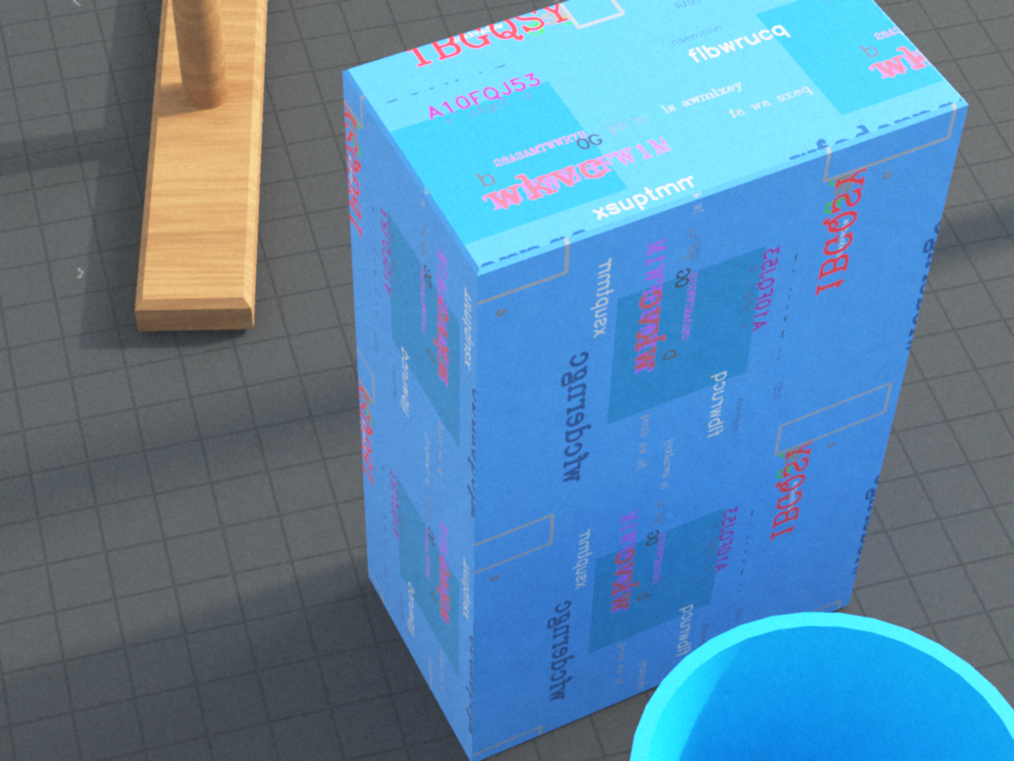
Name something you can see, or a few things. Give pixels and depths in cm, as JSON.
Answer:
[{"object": "box", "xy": [630, 331], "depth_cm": 40.3}]

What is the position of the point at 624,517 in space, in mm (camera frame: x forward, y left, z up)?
(448, -24, -28)

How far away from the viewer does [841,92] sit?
1.316 feet

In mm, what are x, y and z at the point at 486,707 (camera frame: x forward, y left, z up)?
(477, 4, -71)

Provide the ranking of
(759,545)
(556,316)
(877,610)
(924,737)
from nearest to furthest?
(556,316)
(924,737)
(759,545)
(877,610)

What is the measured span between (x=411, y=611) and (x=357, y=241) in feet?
0.34

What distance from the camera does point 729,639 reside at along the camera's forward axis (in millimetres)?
409

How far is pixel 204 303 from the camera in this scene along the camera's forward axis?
568 millimetres

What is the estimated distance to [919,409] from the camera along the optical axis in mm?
563

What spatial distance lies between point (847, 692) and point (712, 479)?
0.180 ft

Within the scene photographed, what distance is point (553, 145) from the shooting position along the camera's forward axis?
0.39 m

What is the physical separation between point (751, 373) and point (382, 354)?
0.07 metres

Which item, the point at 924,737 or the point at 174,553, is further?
the point at 174,553

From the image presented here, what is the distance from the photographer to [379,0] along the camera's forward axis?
2.178 ft

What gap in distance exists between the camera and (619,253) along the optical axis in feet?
1.26

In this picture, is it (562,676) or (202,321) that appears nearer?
(562,676)

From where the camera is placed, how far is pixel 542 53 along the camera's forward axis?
0.41 metres

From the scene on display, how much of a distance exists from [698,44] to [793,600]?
0.505 ft
